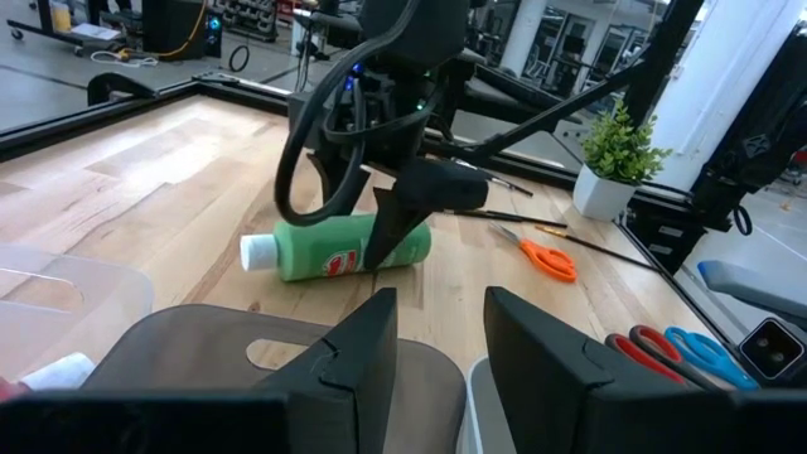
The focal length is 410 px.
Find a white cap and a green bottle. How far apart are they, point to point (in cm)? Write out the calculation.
White cap: pixel (259, 245), depth ≈ 30.9 cm
Green bottle: pixel (315, 251), depth ≈ 31.7 cm
Offset in the image plane ≈ 4.2 cm
Depth offset = 31.7 - 30.9 = 0.8 cm
Straight-line distance = sqrt(offset in the image plane^2 + depth offset^2) = sqrt(4.2^2 + 0.8^2) = 4.3 cm
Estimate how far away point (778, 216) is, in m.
3.89
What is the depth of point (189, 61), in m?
4.18
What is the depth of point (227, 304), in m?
0.29
